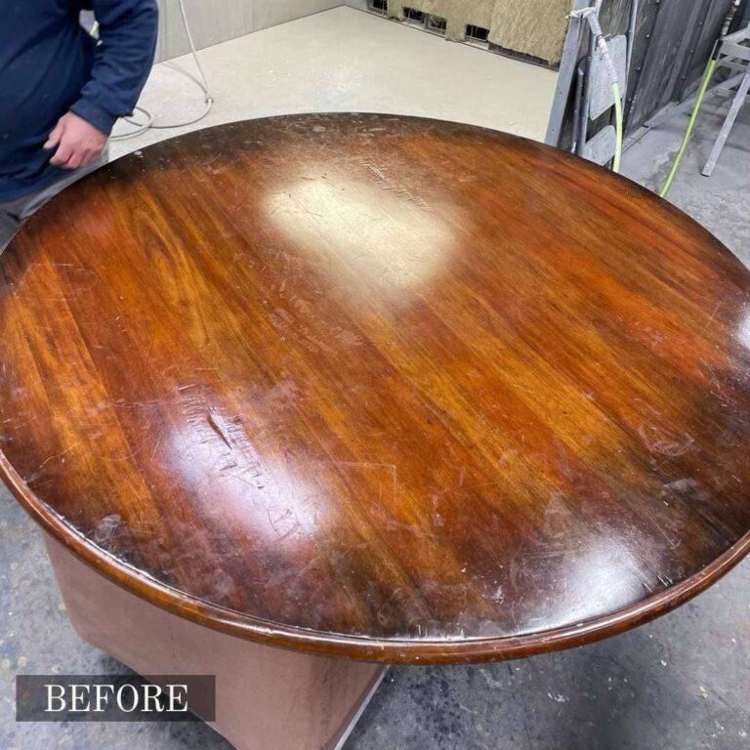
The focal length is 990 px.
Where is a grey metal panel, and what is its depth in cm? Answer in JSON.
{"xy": [604, 76], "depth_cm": 337.7}
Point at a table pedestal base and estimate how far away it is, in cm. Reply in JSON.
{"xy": [235, 663], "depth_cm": 203.6}
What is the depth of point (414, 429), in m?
1.866
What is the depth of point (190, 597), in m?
1.687
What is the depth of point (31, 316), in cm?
198.6
